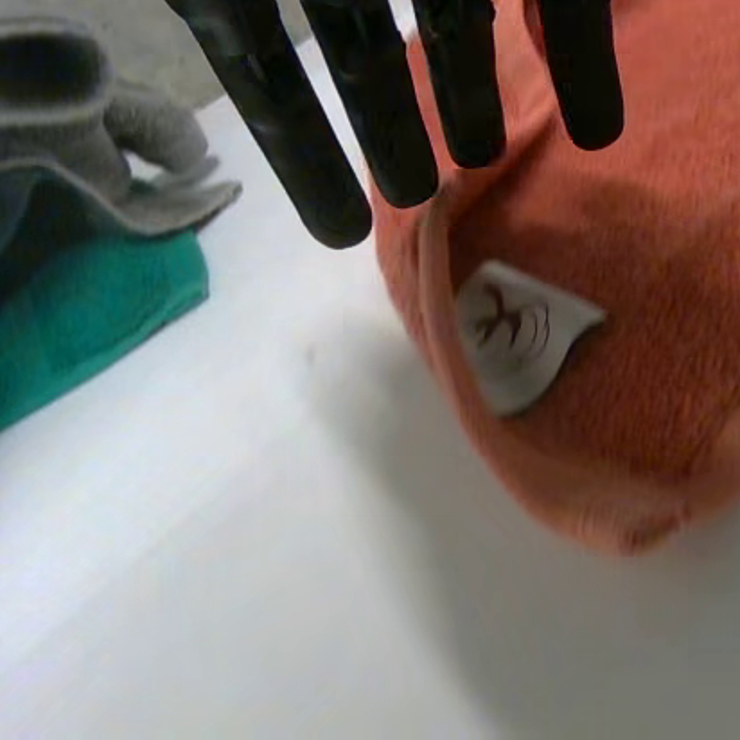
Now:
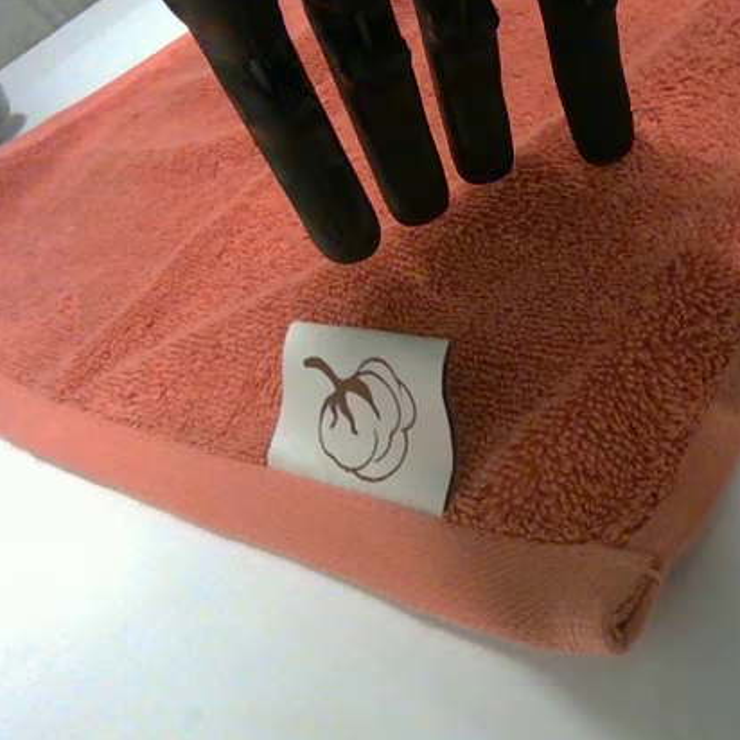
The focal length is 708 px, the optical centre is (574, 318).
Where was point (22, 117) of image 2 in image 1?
[220, 161]
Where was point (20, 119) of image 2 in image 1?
[218, 162]
